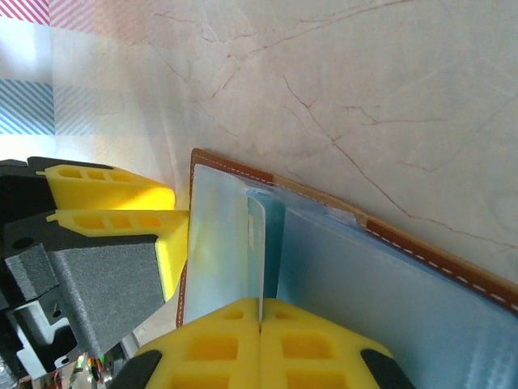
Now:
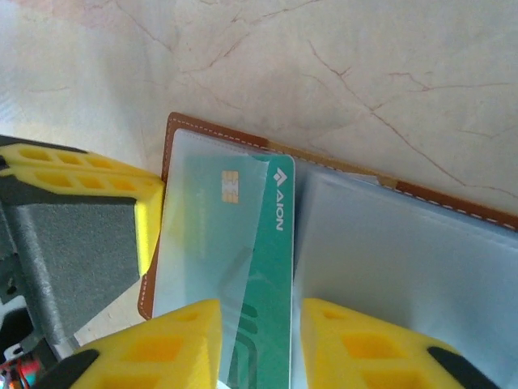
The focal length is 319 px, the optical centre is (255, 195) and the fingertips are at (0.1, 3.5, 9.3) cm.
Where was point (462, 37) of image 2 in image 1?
[402, 74]
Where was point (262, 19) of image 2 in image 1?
[249, 55]
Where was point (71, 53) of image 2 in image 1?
[119, 83]
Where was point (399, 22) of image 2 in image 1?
[351, 59]
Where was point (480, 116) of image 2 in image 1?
[419, 150]
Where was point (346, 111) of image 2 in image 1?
[314, 141]
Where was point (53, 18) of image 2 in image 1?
[107, 53]
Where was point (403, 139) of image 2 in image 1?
[359, 169]
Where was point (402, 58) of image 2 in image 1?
[355, 93]
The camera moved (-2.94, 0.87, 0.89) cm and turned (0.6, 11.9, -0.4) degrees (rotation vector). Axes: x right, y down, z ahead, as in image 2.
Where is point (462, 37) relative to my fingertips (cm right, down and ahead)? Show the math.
Match in image 1: (402, 74)
Lens distortion: small
Without the rotation = (402, 74) rotated by (-0.6, -11.9, 0.4) degrees = (328, 87)
Disparity in x = 328 - 462 = -134 px
Pixels from centre = 328 - 255 = 73 px
Depth = (focal length * move right - pixels from centre * move ahead) / disparity = (319 * (-2.94) - 73 * 0.89) / (-134) = (-937.86 - 64.97) / (-134) = -1002.83 / (-134) = 7.5 cm
Right of the camera = (x - centre x) * depth / focal length = (462 - 255) * 7.5 / 319 = 4.9 cm
Down from the camera = (y - centre y) * depth / focal length = (37 - 195) * 7.5 / 319 = -3.7 cm
Offset = (right, down, depth) - fingertips = (4.9, -3.7, 7.5) - (0.1, 3.5, 9.3) = (4.8, -7.2, -1.8) cm
Between the fingers? no
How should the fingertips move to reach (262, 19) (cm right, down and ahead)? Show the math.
Match in image 1: (249, 55)
Lens distortion: small
Without the rotation = (249, 55) rotated by (-0.6, -11.9, 0.4) degrees = (183, 55)
Disparity in x = 183 - 262 = -79 px
Pixels from centre = 183 - 255 = -72 px
Depth = (focal length * move right - pixels from centre * move ahead) / disparity = (319 * (-2.94) - (-72) * 0.89) / (-79) = (-937.86 - (-64.08)) / (-79) = -873.78 / (-79) = 11.1 cm
Right of the camera = (x - centre x) * depth / focal length = (262 - 255) * 11.1 / 319 = 0.2 cm
Down from the camera = (y - centre y) * depth / focal length = (19 - 195) * 11.1 / 319 = -6.1 cm
Offset = (right, down, depth) - fingertips = (0.2, -6.1, 11.1) - (0.1, 3.5, 9.3) = (0.1, -9.6, 1.8) cm
Between the fingers? no
